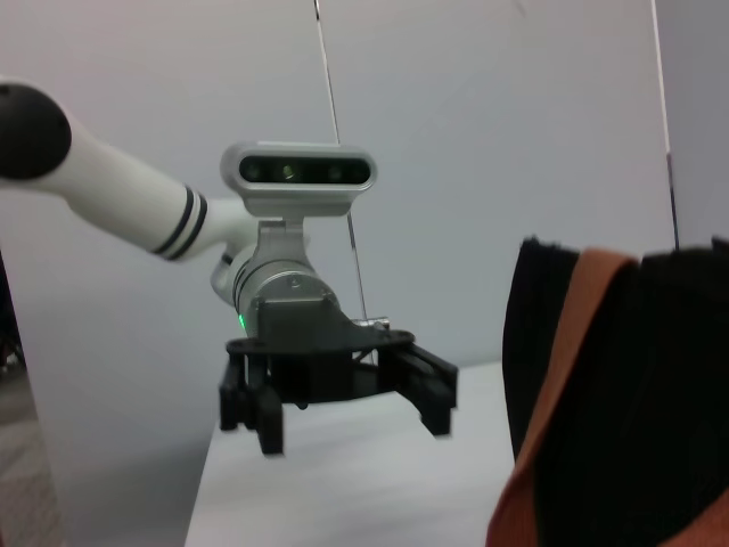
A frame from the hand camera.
farthest of point (555,261) and point (499,321): Point (499,321).
point (124,285) depth from viewpoint: 32 in.
viewer distance to point (532,30): 33 in.
sensor-to-point (172,446) distance: 33 in.
camera-to-point (492,169) distance: 33 in.
